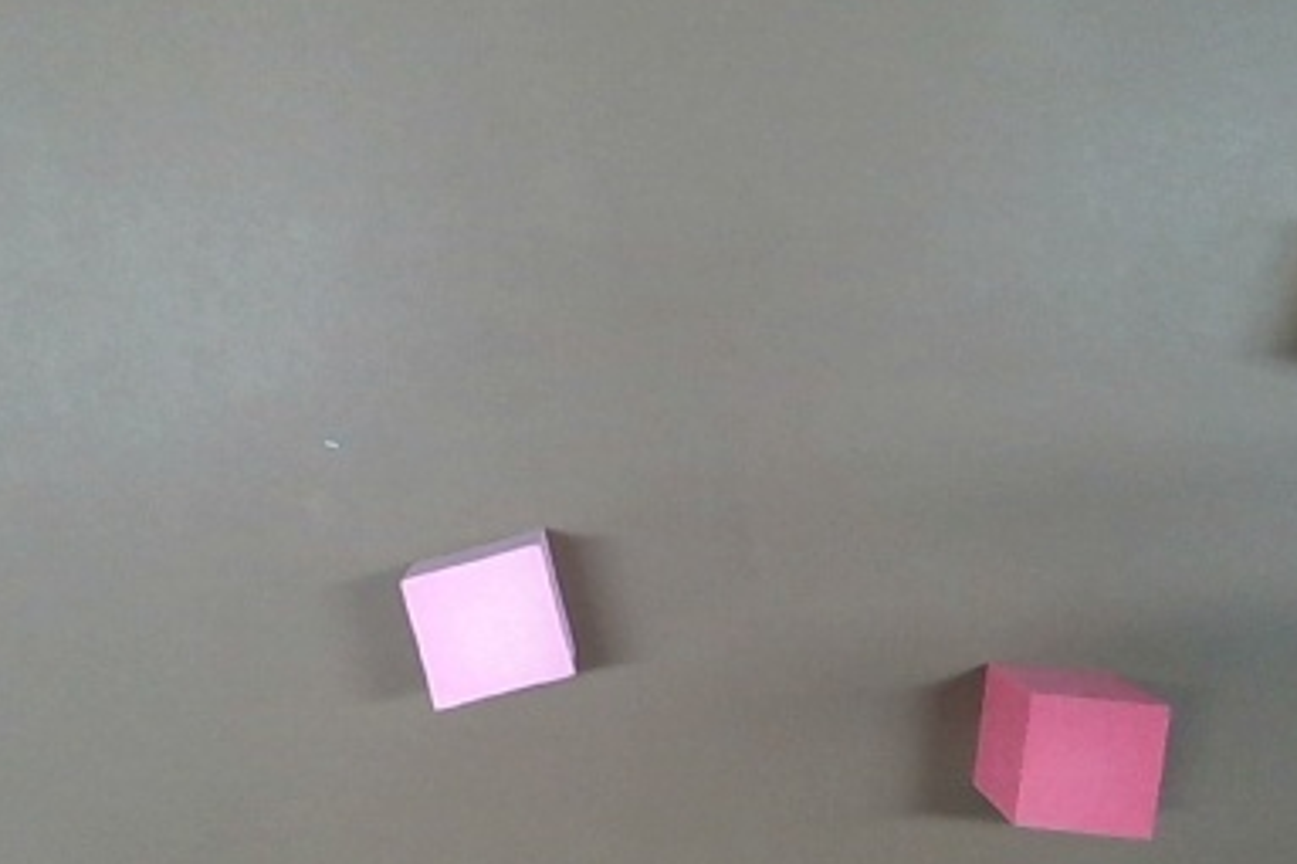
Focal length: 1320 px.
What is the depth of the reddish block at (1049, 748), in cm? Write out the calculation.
Actual span ≈ 7.8 cm
Edge pixels: (978, 740), (1163, 761)
Span in the image = √((1163 - 978)² + (761 - 740)²) = 186 px
Depth = focal length × actual span / span in the image = 1320 × 7.8 / 186 = 55.4 cm
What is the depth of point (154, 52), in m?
0.60
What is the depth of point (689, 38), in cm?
59.2
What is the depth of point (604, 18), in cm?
59.3
